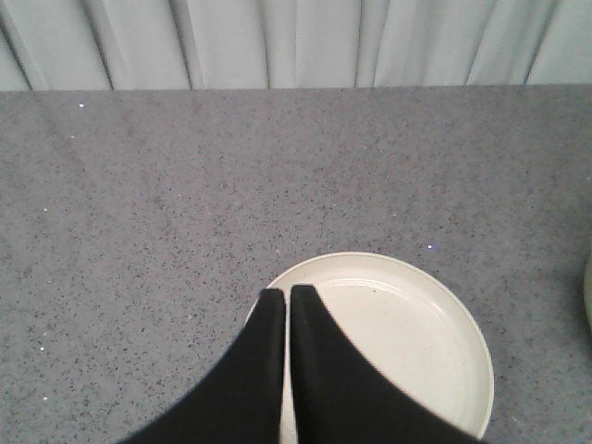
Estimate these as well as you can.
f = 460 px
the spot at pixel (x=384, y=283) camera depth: 420 millimetres
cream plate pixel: (x=416, y=343)
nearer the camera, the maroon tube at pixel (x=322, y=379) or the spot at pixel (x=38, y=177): Not visible
